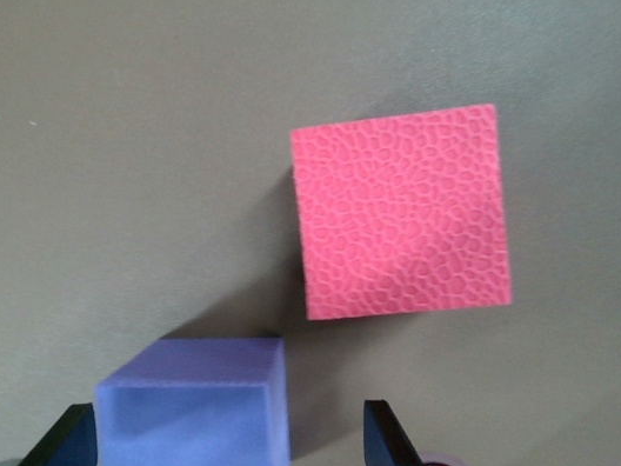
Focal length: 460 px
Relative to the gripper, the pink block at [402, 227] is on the right.
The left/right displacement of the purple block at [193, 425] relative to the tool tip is 1cm to the left.
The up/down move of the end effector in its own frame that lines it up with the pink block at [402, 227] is 7cm up.
